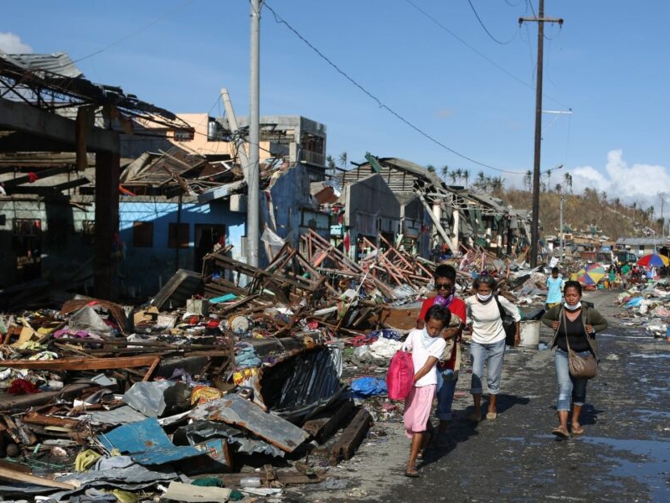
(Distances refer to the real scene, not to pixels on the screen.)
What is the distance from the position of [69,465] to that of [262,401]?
6.54 ft

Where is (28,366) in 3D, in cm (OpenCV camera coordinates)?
(-395, 148, 1002)

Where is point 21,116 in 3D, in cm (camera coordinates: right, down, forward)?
(-671, -289, 1663)

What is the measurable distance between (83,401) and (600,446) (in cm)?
571

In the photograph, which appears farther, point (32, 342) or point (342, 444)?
point (32, 342)

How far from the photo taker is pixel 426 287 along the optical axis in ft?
89.7

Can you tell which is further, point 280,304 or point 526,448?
point 280,304

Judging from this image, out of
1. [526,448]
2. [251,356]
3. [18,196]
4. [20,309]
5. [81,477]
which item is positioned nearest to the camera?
[81,477]

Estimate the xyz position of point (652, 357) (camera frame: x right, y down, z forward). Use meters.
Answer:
(6.60, 2.20, 15.79)

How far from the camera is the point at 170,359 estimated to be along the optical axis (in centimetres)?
1114

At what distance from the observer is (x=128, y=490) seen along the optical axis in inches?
243

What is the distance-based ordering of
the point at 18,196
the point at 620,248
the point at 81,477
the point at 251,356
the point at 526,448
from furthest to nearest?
the point at 620,248
the point at 18,196
the point at 251,356
the point at 526,448
the point at 81,477

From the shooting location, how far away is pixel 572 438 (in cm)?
832

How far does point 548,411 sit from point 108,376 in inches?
225

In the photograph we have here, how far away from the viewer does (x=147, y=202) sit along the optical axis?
2442 cm

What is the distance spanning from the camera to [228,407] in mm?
7429

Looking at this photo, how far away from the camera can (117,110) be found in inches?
719

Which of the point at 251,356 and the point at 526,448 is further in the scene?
the point at 251,356

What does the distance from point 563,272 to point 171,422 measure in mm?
39692

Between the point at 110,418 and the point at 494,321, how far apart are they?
4429mm

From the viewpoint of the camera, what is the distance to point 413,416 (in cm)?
699

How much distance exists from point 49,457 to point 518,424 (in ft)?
16.9

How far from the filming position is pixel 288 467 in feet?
23.3
